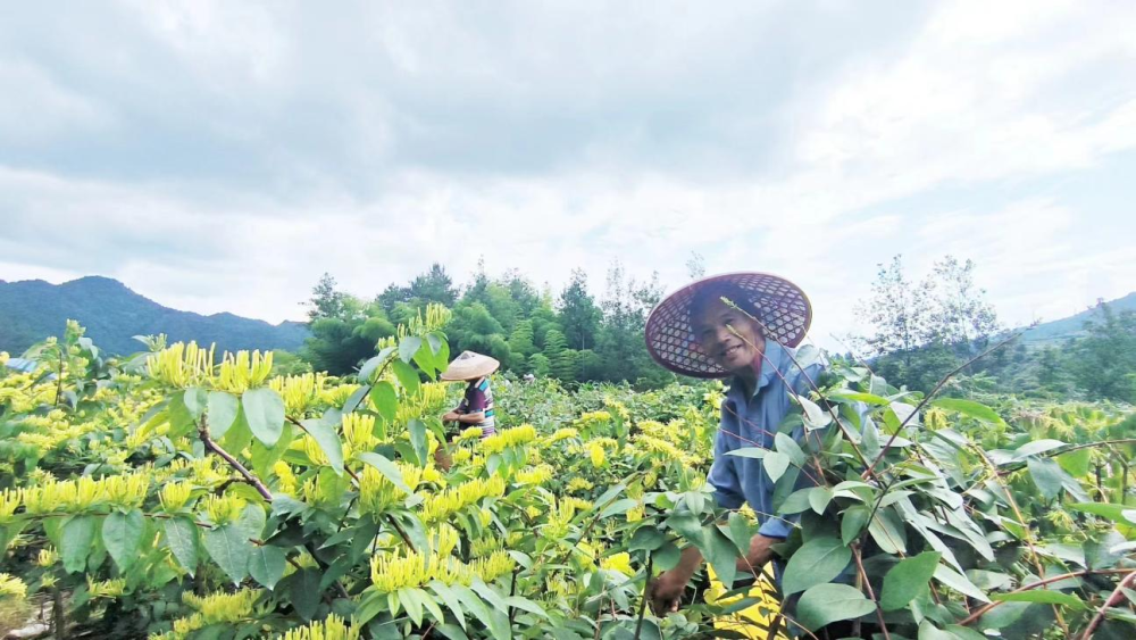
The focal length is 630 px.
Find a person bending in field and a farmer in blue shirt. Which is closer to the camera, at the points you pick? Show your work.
Person bending in field: pixel (472, 398), depth ≈ 419.4 cm
Farmer in blue shirt: pixel (749, 398), depth ≈ 171.6 cm
Compare the depths: 171.6 < 419.4
Answer: farmer in blue shirt
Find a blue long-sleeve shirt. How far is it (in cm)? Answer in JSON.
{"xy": [758, 433], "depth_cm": 164.1}
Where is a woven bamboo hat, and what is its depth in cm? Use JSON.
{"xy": [759, 299], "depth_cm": 170.6}
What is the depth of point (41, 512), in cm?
83.1
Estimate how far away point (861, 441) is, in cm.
97.7
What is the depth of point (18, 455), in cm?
189.9
